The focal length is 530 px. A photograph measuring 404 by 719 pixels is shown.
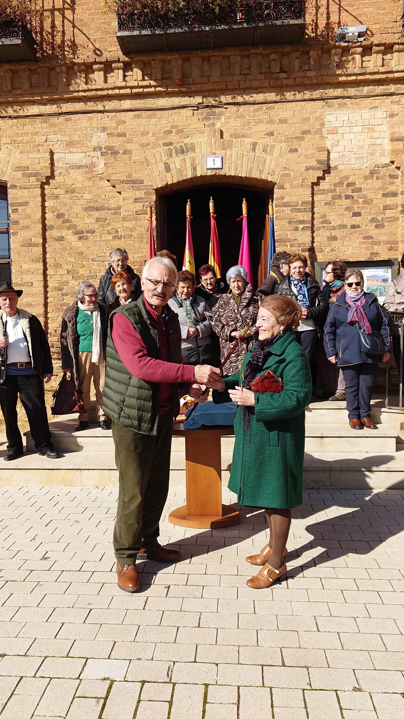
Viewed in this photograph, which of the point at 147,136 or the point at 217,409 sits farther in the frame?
the point at 147,136

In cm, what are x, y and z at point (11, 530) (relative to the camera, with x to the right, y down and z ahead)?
(-158, 142, 441)

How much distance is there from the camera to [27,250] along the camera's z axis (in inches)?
326

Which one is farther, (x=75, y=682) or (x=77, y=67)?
(x=77, y=67)

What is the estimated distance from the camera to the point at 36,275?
8.29 meters

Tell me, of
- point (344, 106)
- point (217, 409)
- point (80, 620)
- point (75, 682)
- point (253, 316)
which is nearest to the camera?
point (75, 682)

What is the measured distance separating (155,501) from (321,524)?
153 centimetres

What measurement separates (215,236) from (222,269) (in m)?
2.92

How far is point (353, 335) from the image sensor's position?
6.14m

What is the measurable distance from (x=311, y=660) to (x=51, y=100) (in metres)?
8.38

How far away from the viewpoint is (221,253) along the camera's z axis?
11.4 meters

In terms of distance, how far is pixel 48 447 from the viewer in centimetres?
598

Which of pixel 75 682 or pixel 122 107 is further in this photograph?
pixel 122 107

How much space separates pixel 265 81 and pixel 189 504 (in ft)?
21.1

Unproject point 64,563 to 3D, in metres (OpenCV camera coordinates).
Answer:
(-0.99, 1.47, 3.83)

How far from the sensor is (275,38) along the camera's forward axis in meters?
7.68

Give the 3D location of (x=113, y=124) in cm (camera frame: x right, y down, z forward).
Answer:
(-137, -363, 820)

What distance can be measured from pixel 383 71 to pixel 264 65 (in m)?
1.75

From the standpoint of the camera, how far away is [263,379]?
3334 mm

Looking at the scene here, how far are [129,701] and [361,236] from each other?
7.06 meters

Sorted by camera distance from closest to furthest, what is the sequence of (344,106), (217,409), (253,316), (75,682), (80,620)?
1. (75,682)
2. (80,620)
3. (217,409)
4. (253,316)
5. (344,106)

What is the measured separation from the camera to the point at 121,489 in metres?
3.60

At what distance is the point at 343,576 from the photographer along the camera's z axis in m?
3.60
